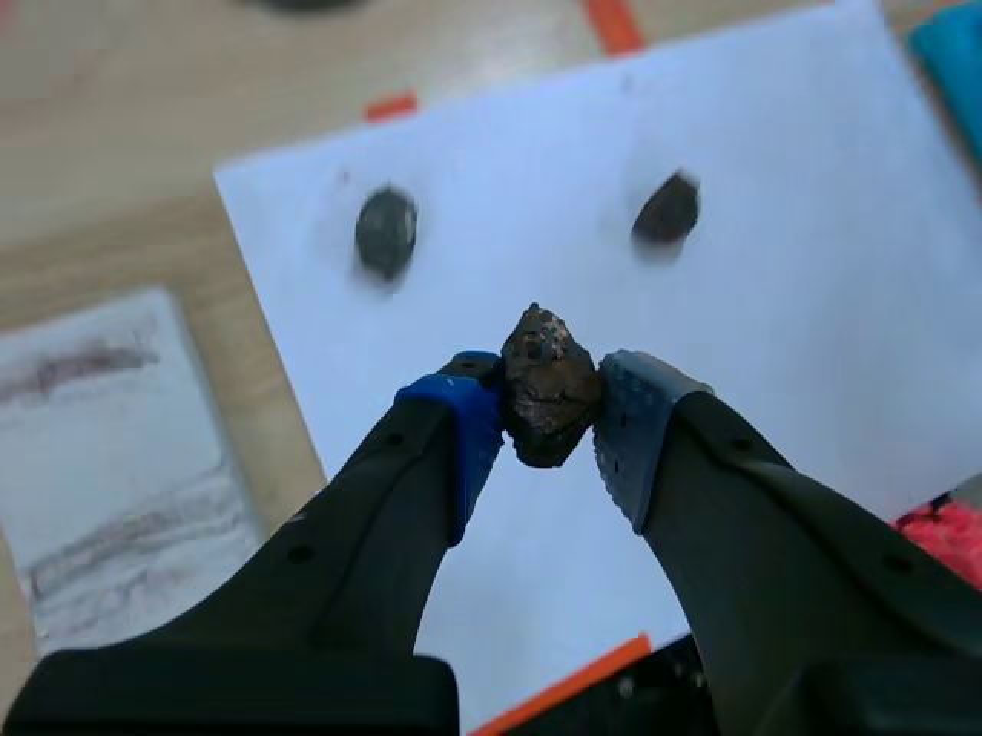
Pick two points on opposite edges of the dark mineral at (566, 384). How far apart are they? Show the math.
Actual size ≈ 2.3 cm
Endpoints: (504, 386), (604, 384)
Size in the image = √((604 − 504)² + (386 − 384)²) = 100 px
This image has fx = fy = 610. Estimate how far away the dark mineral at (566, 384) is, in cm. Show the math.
Distance = focal length × actual size ÷ size in the image = 610 × 2.3 ÷ 100 = 14.0 cm
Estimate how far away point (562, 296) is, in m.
0.22
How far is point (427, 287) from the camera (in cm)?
20.7
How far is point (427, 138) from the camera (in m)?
0.22
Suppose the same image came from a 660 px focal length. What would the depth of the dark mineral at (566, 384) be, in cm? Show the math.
Distance = focal length × actual size ÷ size in the image = 660 × 2.3 ÷ 100 = 15.2 cm
